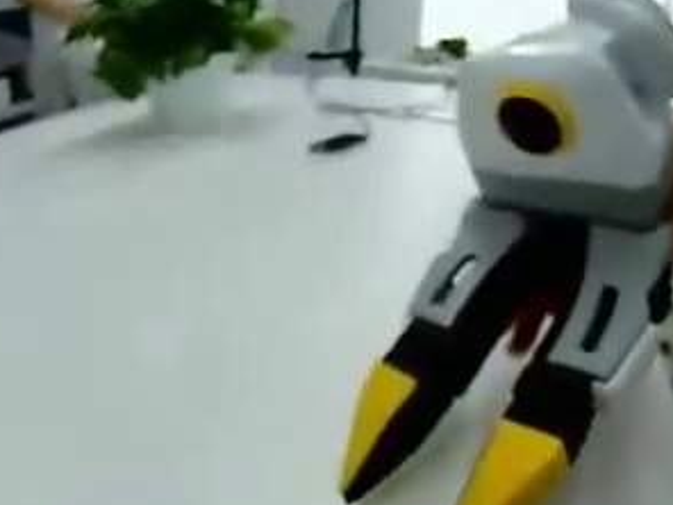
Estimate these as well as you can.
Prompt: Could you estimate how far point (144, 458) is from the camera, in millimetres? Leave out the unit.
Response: 168

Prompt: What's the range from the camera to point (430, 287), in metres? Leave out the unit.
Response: 0.188

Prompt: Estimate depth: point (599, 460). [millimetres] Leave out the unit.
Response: 173

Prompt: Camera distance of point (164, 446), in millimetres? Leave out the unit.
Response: 175

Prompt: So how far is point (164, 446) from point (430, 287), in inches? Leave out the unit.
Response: 4.9

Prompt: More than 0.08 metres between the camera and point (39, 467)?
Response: Yes.

